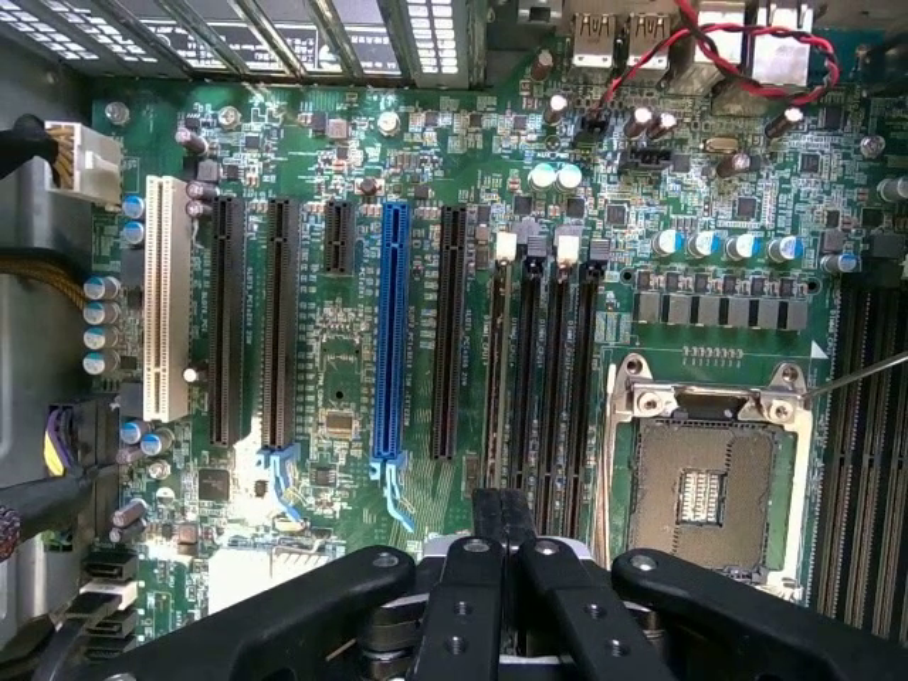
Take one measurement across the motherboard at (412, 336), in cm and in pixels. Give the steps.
True size ≈ 26.9 cm
Edge pixels: (92, 356), (838, 310)
Size in the image = √((838 - 92)² + (356 - 310)²) = 747 px
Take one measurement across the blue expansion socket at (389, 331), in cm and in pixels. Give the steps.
True size ≈ 10.8 cm
Edge pixels: (388, 203), (392, 515)
Size in the image = √((392 - 388)² + (515 - 203)²) = 312 px
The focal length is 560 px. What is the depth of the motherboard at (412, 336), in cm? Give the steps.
Distance = focal length × true size / size in the image = 560 × 26.9 / 747 = 20.2 cm
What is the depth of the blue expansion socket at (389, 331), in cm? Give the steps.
Distance = focal length × true size / size in the image = 560 × 10.8 / 312 = 19.4 cm
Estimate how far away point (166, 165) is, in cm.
20.1
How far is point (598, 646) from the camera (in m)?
0.076
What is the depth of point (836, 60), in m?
0.187
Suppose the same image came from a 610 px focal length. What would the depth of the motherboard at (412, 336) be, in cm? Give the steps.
Distance = focal length × true size / size in the image = 610 × 26.9 / 747 = 22.0 cm
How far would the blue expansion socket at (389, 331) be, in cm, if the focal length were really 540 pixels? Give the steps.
Distance = focal length × true size / size in the image = 540 × 10.8 / 312 = 18.7 cm
